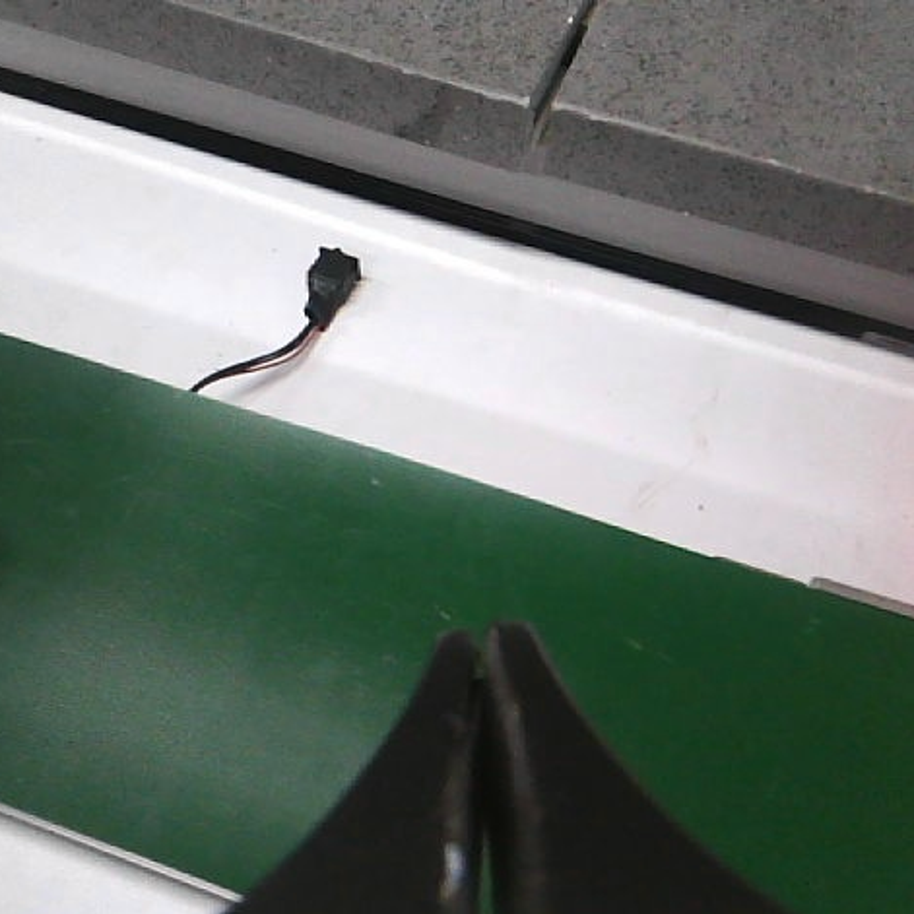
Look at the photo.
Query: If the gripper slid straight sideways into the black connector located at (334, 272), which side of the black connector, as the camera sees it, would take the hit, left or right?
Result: right
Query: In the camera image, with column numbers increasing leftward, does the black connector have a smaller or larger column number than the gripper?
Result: larger
